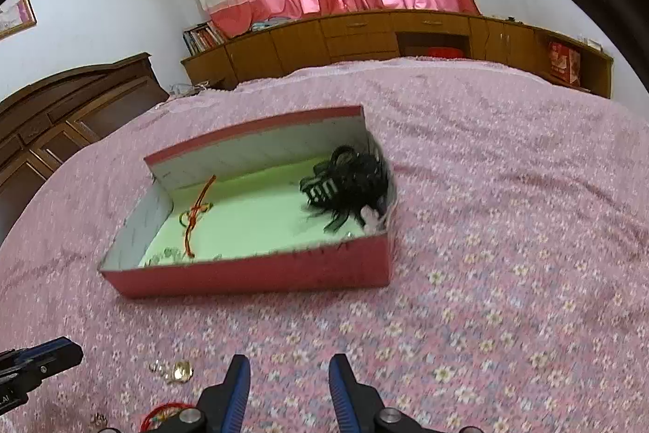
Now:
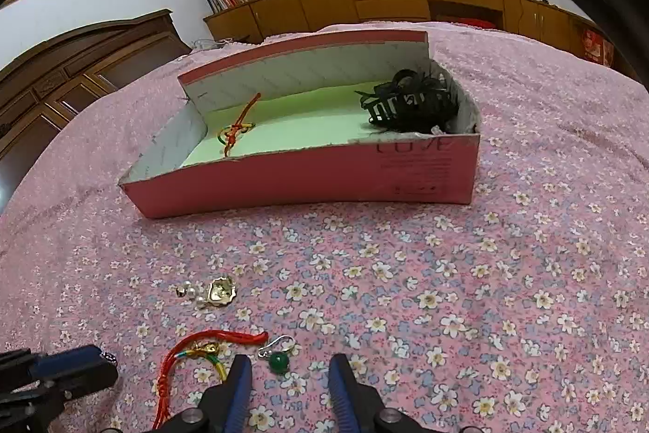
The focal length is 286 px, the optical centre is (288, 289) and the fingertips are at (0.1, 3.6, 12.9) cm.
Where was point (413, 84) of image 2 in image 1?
[347, 163]
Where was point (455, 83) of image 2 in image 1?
[385, 160]
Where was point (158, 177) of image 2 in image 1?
[129, 271]
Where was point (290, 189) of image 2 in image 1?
[232, 285]
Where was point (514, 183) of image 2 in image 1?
[431, 261]
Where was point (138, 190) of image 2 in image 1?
[114, 277]
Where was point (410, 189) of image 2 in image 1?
[330, 280]
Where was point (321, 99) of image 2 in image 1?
[269, 178]
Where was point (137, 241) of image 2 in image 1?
[117, 318]
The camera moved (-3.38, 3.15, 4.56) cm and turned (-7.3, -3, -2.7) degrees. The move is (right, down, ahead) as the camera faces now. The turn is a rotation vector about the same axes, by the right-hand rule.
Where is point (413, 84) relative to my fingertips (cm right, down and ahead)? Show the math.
Same point in image 1: (347, 163)
Lens distortion: too large to triangulate
Depth by eye ~ 18.1 cm
Right of the camera ~ 10.8 cm
Down from the camera ~ -17.7 cm
Offset = (right, down, depth) - fingertips = (10.8, -17.7, 18.1) - (0.1, 3.6, 12.9) = (10.7, -21.3, 5.2) cm
Between the fingers? no
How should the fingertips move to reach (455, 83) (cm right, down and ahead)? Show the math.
Same point in image 1: (385, 160)
Lens distortion: too large to triangulate
Depth by eye ~ 15.7 cm
Right of the camera ~ 13.7 cm
Down from the camera ~ -16.8 cm
Offset = (right, down, depth) - fingertips = (13.7, -16.8, 15.7) - (0.1, 3.6, 12.9) = (13.6, -20.4, 2.8) cm
Between the fingers? no
